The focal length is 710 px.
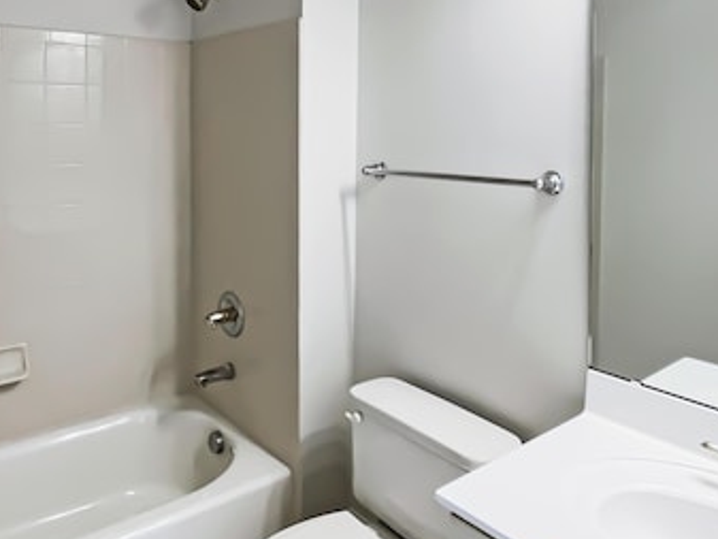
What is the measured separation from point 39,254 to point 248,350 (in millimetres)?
794

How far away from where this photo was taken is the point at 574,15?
1641 millimetres

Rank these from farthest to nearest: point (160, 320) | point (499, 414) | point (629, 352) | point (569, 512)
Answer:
point (160, 320)
point (499, 414)
point (629, 352)
point (569, 512)

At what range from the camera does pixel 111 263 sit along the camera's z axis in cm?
257

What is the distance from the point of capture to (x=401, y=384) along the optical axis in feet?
6.76

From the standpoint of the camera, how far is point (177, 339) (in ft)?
9.07

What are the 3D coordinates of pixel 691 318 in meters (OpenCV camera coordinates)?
(0.67, 0.10, 1.46)

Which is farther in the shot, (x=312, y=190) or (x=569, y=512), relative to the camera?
(x=312, y=190)

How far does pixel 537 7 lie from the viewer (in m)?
1.71

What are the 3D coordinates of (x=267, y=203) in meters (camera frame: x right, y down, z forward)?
(-0.30, -0.21, 2.32)

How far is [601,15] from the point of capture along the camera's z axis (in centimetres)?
158

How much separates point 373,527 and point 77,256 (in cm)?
141

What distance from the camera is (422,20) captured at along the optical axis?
201cm

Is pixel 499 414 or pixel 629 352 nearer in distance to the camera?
pixel 629 352

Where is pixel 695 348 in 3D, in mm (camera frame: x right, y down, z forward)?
(675, 163, 1451)

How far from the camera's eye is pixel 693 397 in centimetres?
144

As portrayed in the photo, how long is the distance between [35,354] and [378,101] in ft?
4.78

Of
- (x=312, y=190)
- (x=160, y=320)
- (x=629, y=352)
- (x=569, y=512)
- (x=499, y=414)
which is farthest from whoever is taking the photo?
(x=160, y=320)

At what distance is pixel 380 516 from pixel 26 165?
5.35ft

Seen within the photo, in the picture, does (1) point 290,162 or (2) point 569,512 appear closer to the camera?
(2) point 569,512

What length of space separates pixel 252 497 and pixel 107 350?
86 cm

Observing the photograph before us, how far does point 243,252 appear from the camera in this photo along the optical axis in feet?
8.06

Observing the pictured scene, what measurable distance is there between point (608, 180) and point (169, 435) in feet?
6.02
